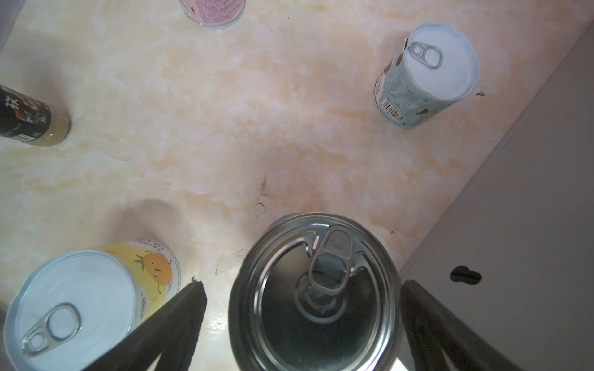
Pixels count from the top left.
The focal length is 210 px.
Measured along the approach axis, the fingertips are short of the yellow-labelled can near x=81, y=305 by 2.5 cm.
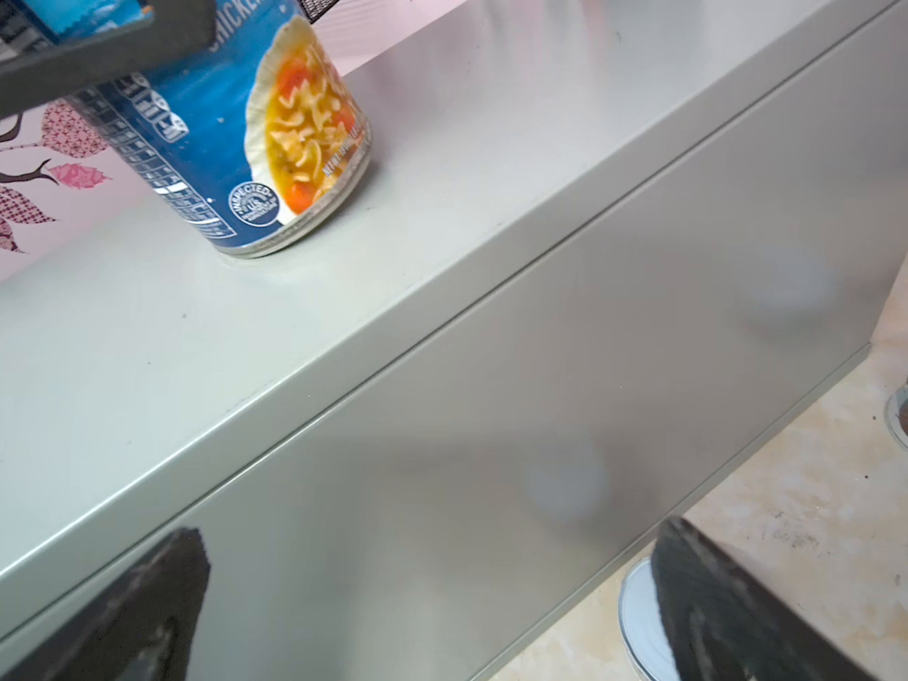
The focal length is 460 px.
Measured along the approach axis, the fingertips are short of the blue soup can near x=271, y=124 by 9.8 cm.
